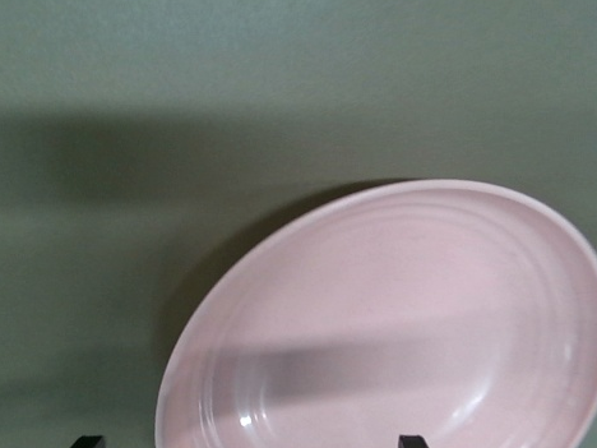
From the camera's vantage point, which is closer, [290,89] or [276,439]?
[290,89]

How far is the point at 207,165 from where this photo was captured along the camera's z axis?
0.172 m

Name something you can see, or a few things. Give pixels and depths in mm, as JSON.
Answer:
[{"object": "pink plate", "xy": [394, 368], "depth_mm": 214}]

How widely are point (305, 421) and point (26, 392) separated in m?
0.114

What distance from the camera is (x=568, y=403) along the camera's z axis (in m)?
0.226

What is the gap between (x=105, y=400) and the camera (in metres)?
0.191

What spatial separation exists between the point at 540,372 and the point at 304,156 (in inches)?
5.91

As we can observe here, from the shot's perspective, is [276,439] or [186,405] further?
[276,439]

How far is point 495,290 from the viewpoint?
210mm

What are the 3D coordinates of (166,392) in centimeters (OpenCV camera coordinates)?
(-4.7, 6.0, 17.0)

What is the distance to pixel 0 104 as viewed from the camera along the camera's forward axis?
15.1 centimetres

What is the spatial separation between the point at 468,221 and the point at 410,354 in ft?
0.207

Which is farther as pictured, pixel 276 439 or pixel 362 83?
pixel 276 439

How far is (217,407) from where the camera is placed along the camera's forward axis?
0.639 ft

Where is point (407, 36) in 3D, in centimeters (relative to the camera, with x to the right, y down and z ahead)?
(3.7, -6.4, 17.4)

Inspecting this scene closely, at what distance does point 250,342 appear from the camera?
0.193 metres

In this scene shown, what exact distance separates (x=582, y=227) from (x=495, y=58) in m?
0.088

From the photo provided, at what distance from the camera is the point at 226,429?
0.199 meters
